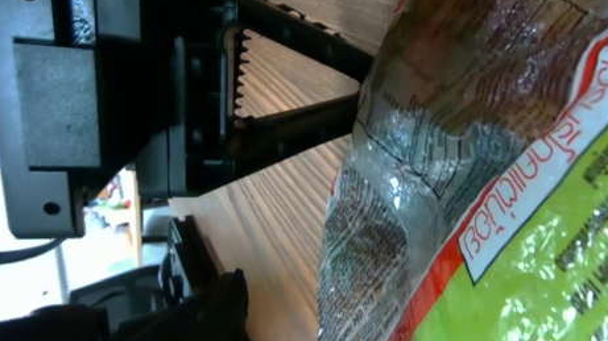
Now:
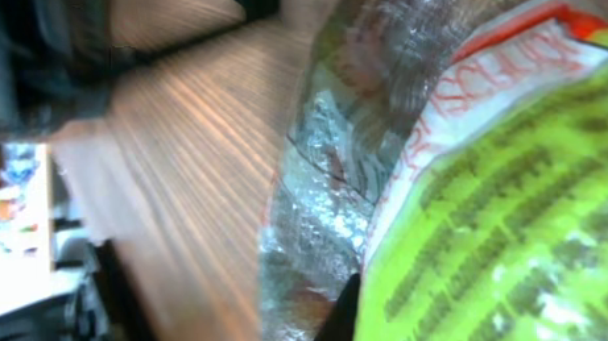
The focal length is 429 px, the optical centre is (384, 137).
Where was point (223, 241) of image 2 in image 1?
[288, 217]
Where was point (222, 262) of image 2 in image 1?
[287, 235]
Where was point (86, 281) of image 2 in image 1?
[171, 251]
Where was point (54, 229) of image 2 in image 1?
[142, 207]
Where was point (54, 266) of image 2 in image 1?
[142, 240]
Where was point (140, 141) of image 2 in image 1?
hidden
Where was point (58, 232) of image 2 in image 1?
[146, 209]
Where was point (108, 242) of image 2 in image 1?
[190, 218]
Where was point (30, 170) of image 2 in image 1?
hidden
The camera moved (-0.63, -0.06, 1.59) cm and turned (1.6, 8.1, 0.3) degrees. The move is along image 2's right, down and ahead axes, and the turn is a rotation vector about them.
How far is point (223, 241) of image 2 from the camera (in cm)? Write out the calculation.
Match in image 1: (288, 217)
Lens distortion: small
Corrected for the turn = (288, 217) rotated by (-1.6, -8.1, -0.3) degrees = (221, 234)
Parallax in y = 234 - 241 = -7 px, too small to triangulate
Depth by eye ~ 23.1 cm
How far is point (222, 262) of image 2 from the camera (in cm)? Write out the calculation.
Match in image 1: (287, 235)
Lens distortion: small
Corrected for the turn = (287, 235) rotated by (-1.6, -8.1, -0.3) degrees = (220, 253)
Parallax in y = 253 - 262 = -9 px, too small to triangulate
Depth by eye ~ 23.5 cm
